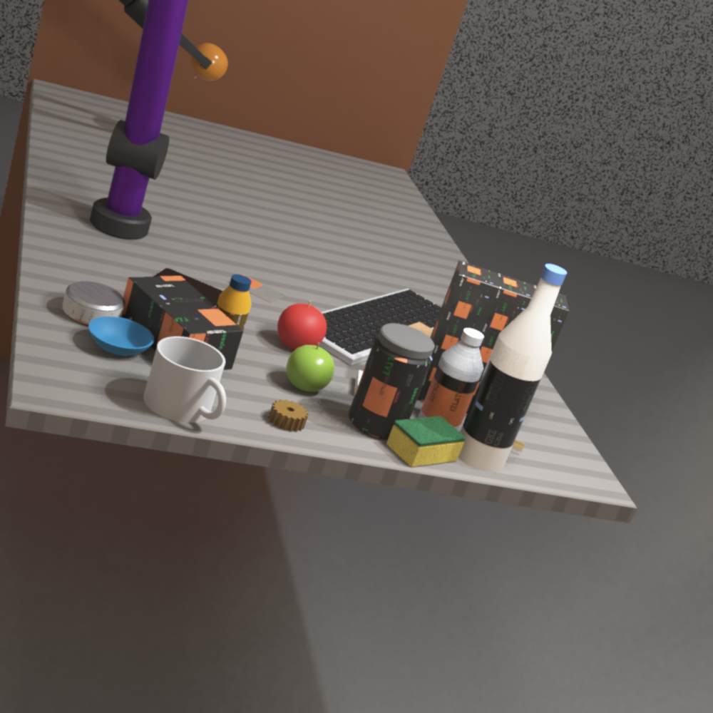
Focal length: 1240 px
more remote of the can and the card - The card.
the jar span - 16 cm.
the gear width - 5 cm.
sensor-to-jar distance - 168 cm.
